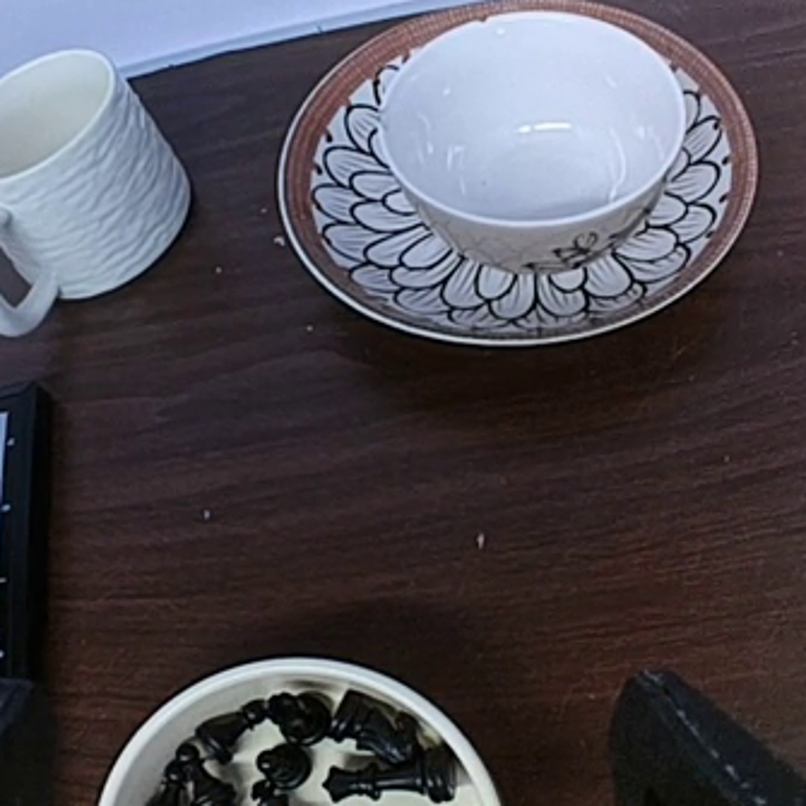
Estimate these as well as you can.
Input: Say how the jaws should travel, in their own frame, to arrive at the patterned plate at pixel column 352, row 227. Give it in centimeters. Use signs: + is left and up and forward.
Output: (-1.2, -2.9, 27.7)
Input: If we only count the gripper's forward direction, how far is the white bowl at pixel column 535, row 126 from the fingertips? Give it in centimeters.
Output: 27.6
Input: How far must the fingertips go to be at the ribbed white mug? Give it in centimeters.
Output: 29.3
